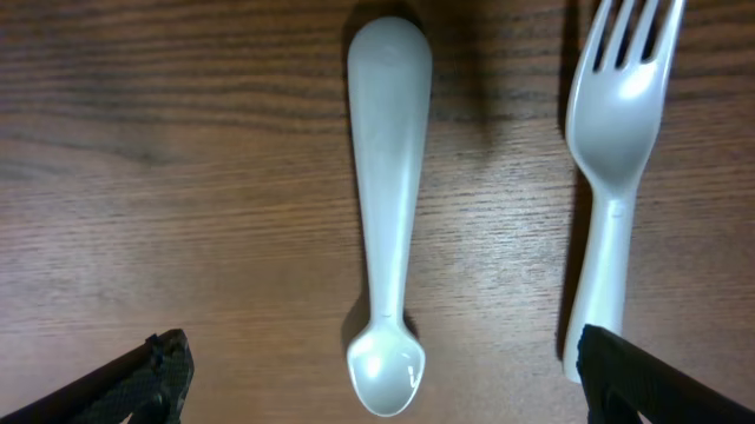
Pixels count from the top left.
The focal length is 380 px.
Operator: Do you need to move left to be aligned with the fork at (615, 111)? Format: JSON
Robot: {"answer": false}
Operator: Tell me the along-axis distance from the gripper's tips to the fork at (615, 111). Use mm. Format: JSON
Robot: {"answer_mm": 36}
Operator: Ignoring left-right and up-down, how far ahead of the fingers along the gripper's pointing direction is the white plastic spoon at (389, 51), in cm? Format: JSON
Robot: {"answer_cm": 3.3}
